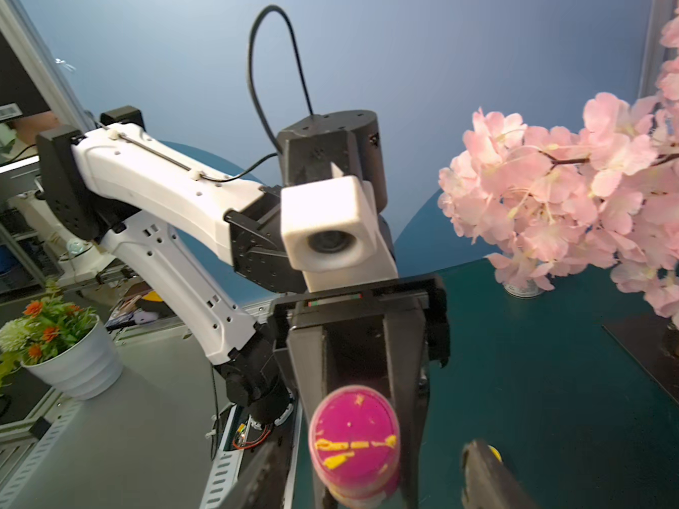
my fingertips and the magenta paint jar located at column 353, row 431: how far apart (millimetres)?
16 millimetres
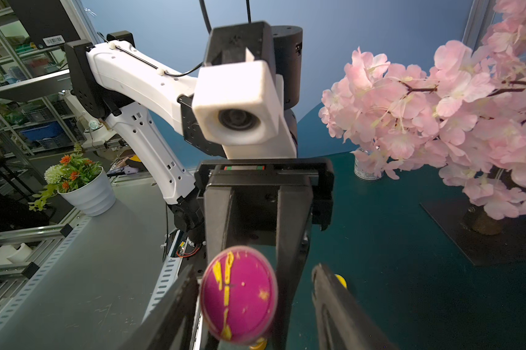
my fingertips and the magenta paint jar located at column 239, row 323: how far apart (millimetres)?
20 millimetres
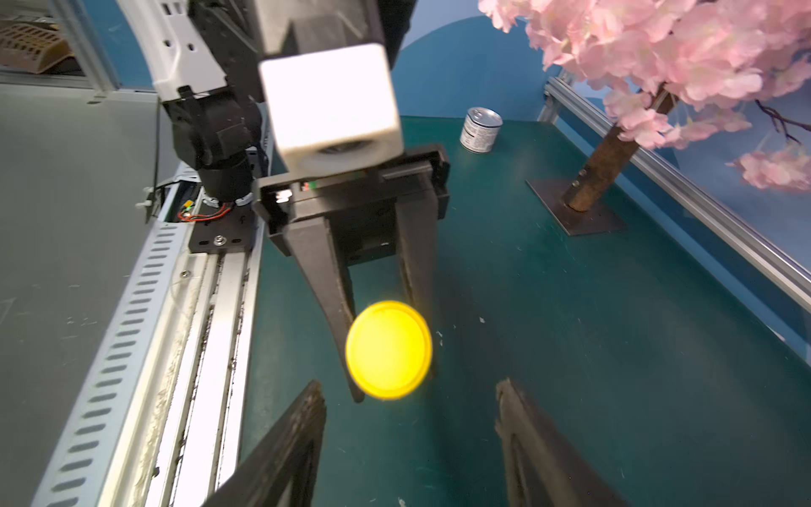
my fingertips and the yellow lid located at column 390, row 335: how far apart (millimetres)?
22 millimetres
